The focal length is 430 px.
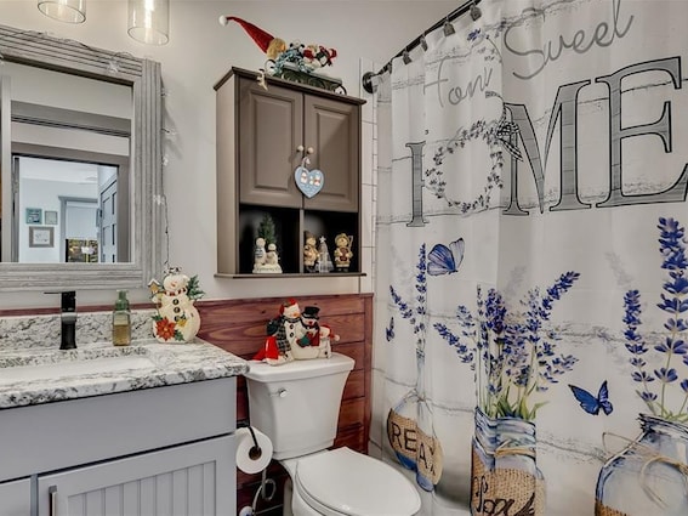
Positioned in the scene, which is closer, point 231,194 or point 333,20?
point 231,194

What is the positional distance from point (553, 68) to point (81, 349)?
5.28 ft

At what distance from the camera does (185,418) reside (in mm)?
1114

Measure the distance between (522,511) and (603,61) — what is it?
4.01 ft

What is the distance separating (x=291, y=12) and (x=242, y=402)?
1677 mm

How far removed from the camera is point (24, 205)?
1.36 meters

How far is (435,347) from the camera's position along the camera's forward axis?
1.51 metres

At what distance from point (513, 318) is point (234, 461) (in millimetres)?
888

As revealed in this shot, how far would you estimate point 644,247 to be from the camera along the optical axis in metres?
1.00

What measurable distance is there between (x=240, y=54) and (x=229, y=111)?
33cm

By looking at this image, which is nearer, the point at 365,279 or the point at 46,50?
the point at 46,50

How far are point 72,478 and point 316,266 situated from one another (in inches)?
44.6

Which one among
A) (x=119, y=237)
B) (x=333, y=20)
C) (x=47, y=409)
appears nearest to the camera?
(x=47, y=409)

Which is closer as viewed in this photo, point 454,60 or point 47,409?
point 47,409

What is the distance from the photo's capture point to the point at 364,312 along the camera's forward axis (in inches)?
82.6

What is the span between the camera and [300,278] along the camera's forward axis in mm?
1922

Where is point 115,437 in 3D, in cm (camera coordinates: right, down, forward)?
(-55, 43, 102)

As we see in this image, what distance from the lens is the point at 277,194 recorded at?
66.7 inches

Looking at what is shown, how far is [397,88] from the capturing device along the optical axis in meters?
1.72

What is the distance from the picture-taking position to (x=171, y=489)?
1098mm

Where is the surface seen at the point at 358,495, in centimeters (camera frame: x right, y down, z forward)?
(5, 79, 145)

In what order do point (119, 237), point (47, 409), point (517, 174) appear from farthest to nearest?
point (119, 237) > point (517, 174) > point (47, 409)

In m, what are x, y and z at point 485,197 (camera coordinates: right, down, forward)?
(0.43, -0.18, 1.32)
